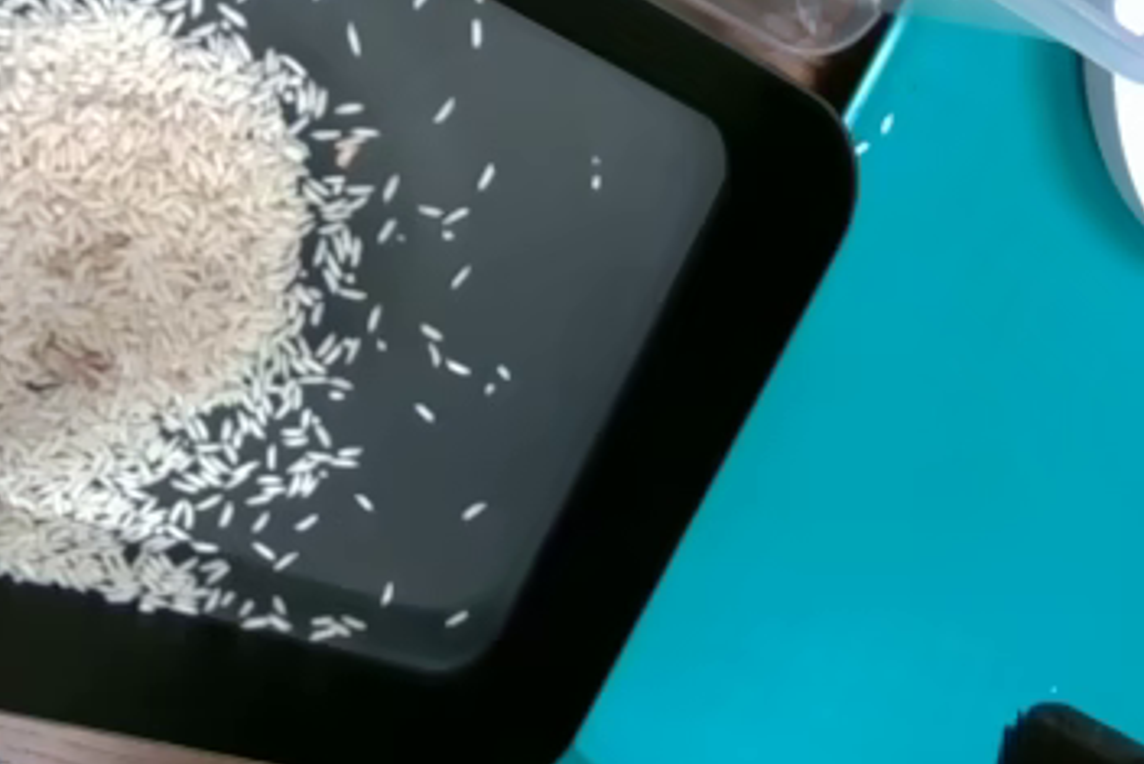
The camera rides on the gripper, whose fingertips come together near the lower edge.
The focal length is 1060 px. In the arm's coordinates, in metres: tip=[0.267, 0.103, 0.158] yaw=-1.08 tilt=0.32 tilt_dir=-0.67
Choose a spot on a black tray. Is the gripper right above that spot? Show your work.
Black tray: pixel (638, 300)
Where the gripper would land: (291, 291)
Gap right in the picture ≈ 0.088 m
Gap up in the picture ≈ -0.009 m
Picture right, in the arm's axes = (cos(yaw), sin(yaw)) = (cos(-1.08), sin(-1.08)) = (0.471, -0.882)
Picture up, in the arm's axes = (-sin(yaw), cos(yaw)) = (0.882, 0.471)
Move = gap right × picture right + gap up × picture up = 0.088 × (0.471, -0.882) + (-0.009) × (0.882, 0.471) = (0.034, -0.082) m
New position = tip + move = (0.267, 0.103) + (0.034, -0.082) = (0.301, 0.021) m
Distance to move = √(0.034² + (-0.082)²) = 0.089 m
Lined up (within 0.02 m)? 0.089 ≥ 0.02, so no
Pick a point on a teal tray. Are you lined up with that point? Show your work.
Teal tray: pixel (1087, 469)
Where the gripper would land: (291, 291)
Gap right in the picture ≈ 0.252 m
Gap up in the picture ≈ -0.077 m
Picture right, in the arm's axes = (cos(yaw), sin(yaw)) = (cos(-1.08), sin(-1.08)) = (0.471, -0.882)
Picture up, in the arm's axes = (-sin(yaw), cos(yaw)) = (0.882, 0.471)
Move = gap right × picture right + gap up × picture up = 0.252 × (0.471, -0.882) + (-0.077) × (0.882, 0.471) = (0.051, -0.259) m
New position = tip + move = (0.267, 0.103) + (0.051, -0.259) = (0.318, -0.156) m
Distance to move = √(0.051² + (-0.259)²) = 0.264 m
Lined up (within 0.02 m)? 0.264 ≥ 0.02, so no
